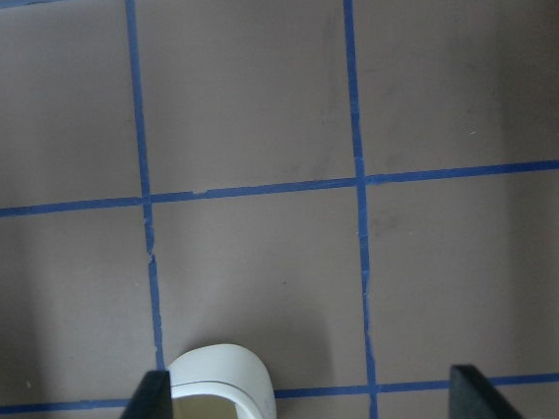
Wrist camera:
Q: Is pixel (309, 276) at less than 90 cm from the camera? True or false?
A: True.
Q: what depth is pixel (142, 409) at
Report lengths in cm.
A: 11.9
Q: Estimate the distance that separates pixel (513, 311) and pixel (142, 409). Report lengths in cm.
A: 49.7
